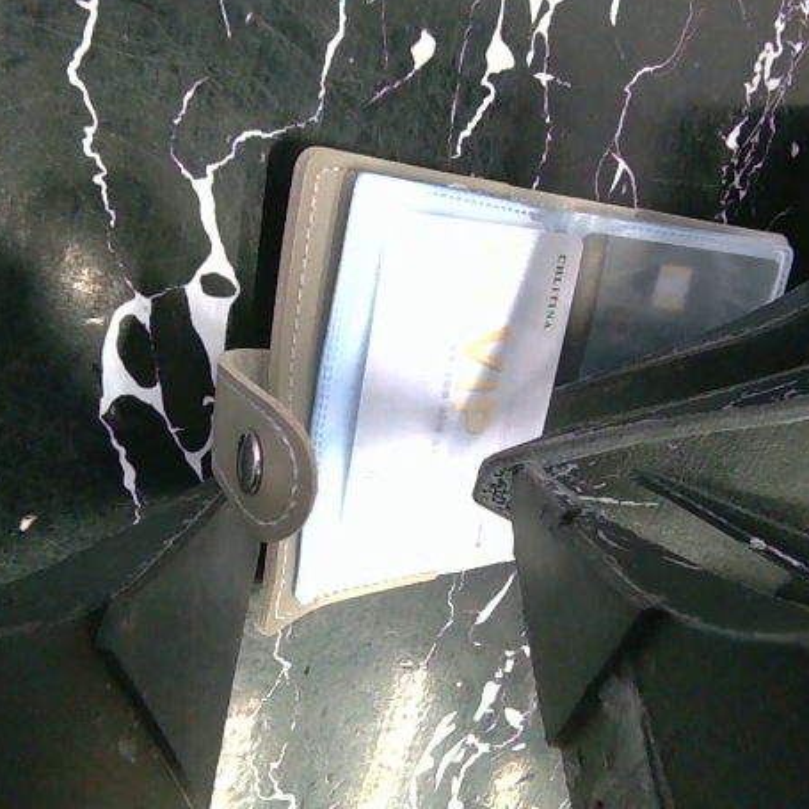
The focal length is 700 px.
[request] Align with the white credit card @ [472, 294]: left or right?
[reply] Right
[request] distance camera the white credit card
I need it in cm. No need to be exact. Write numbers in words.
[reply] Fifteen centimetres
